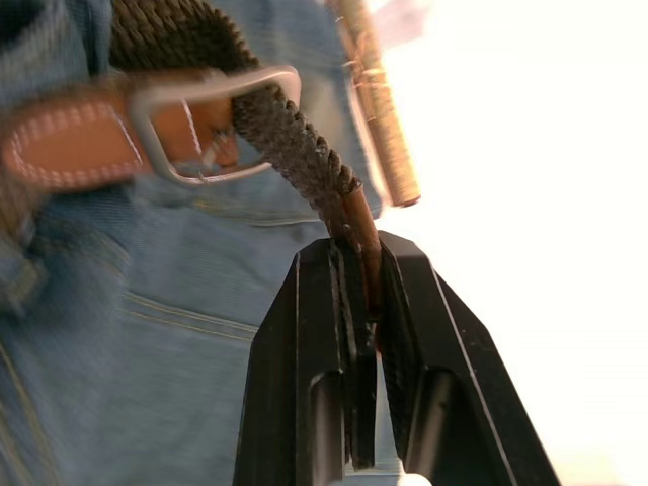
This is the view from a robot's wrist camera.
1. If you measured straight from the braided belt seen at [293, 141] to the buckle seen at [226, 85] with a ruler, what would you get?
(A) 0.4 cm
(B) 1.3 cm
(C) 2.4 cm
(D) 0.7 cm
(C) 2.4 cm
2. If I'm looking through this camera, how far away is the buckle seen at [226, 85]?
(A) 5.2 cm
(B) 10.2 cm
(B) 10.2 cm
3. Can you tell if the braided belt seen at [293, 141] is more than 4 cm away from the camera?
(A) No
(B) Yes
(B) Yes
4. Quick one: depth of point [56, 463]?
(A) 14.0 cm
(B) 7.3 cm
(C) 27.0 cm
(A) 14.0 cm
